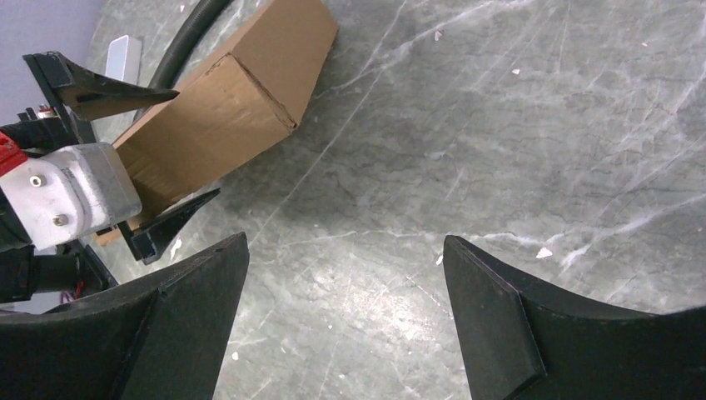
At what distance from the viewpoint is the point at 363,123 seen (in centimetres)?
33.8

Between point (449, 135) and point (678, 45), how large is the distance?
14.9 cm

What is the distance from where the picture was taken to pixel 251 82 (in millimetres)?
230

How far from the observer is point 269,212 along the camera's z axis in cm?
39.4

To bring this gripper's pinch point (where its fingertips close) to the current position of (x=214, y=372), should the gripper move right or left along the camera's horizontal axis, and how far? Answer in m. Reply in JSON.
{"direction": "left", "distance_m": 0.041}

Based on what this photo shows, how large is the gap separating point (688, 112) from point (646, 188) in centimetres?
4.9

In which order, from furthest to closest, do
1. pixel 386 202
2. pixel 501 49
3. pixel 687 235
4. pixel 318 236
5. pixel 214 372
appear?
1. pixel 318 236
2. pixel 386 202
3. pixel 501 49
4. pixel 687 235
5. pixel 214 372

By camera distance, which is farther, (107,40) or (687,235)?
(107,40)

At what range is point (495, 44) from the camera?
27.8 centimetres

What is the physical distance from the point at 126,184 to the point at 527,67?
271mm

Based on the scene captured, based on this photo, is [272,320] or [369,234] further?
[272,320]

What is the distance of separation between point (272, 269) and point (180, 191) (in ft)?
0.442

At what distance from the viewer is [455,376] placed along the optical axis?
0.881 feet

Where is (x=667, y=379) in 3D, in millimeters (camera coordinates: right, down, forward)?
(39, 23, 46)

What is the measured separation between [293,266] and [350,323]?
86 millimetres

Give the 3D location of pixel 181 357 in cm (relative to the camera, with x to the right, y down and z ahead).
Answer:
(-4.7, 4.1, 9.3)

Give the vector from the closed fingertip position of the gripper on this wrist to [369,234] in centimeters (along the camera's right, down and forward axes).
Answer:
(1.4, 1.4, 17.3)

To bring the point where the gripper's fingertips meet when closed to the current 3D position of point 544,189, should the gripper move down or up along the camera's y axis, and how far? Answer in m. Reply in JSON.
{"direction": "up", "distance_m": 0.025}

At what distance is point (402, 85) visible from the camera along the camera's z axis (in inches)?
12.57

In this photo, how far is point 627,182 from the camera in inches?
8.83

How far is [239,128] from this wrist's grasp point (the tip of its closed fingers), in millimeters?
143

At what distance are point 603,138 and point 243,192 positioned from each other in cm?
35.0

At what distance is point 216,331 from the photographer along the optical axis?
0.382 feet

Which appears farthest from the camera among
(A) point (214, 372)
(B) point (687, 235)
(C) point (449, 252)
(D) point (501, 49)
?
(D) point (501, 49)

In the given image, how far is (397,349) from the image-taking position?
11.65 inches

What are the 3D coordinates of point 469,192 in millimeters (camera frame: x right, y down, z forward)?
(84, -5, 278)

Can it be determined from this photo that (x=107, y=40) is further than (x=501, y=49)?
Yes
